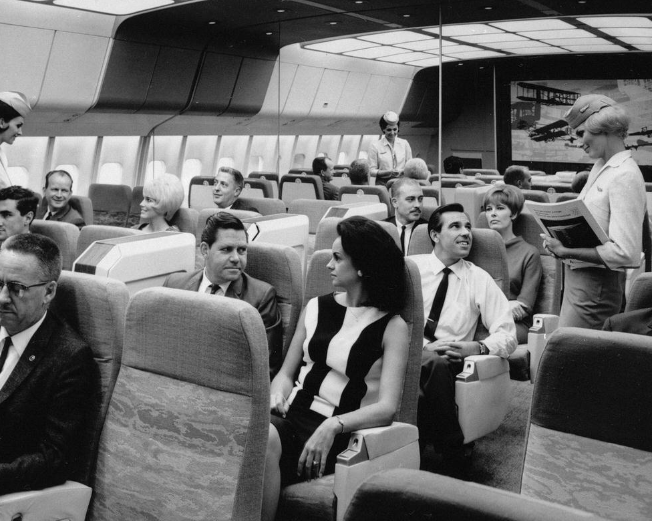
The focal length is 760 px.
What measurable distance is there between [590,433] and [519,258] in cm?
318

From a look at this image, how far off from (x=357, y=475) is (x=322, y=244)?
2.21 m

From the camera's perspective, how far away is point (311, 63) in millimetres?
15566

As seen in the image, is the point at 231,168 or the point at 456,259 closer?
the point at 456,259

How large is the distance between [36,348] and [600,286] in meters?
2.62

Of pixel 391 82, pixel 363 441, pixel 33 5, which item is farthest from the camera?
pixel 391 82

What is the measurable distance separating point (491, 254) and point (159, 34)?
8.32 metres

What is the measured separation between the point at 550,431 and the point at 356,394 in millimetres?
1172

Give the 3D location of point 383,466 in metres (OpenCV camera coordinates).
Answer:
(0.20, 0.72, 2.65)

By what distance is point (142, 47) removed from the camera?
1118 centimetres

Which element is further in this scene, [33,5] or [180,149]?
[180,149]

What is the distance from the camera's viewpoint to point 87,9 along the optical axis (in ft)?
32.3

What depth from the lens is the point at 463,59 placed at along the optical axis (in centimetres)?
1274

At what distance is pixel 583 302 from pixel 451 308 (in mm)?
669

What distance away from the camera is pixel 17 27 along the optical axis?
926 centimetres

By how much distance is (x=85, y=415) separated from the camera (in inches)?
91.8

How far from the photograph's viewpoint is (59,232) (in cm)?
455

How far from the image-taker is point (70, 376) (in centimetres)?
230

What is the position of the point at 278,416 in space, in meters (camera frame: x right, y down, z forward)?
(-0.19, 0.62, 2.99)

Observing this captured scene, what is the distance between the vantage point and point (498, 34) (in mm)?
11821

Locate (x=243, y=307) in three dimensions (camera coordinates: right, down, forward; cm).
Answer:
(-23, 13, 213)

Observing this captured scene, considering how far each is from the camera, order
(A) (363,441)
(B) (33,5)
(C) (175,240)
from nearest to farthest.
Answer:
1. (A) (363,441)
2. (C) (175,240)
3. (B) (33,5)
